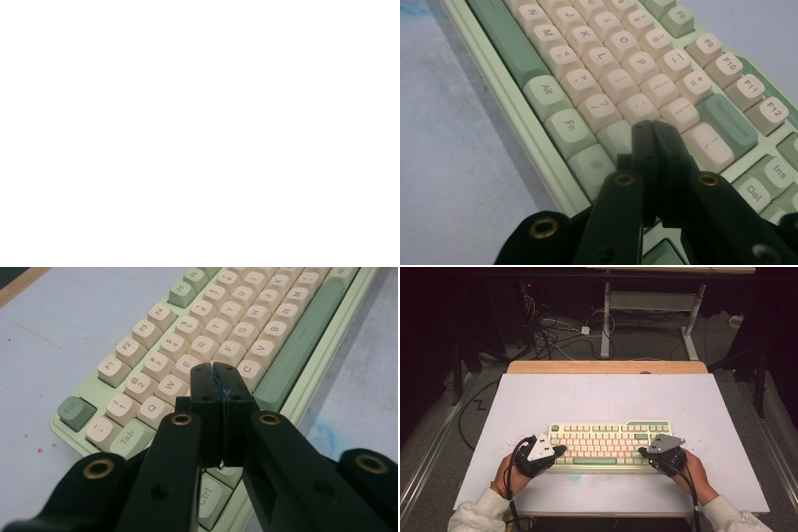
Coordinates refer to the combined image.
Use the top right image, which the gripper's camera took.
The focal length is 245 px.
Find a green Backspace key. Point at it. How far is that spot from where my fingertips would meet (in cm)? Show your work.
Where the fingertips would meet: at (651, 148), depth: about 11.2 cm
Green Backspace key: at (727, 122), depth: about 13.2 cm
Forward = object depth - fingertip depth = 13.2 - 11.2 = 2.0 cm
Right of the fingertips: about 4.3 cm
Down from the fingertips: about -1.3 cm
Straight-line distance = sqrt(forward^2 + right^2 + down^2) = sqrt(2.0^2 + 4.3^2 + (-1.3)^2) = 4.9 cm
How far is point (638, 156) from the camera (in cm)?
8.3
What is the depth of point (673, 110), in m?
0.13
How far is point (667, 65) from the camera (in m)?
0.14
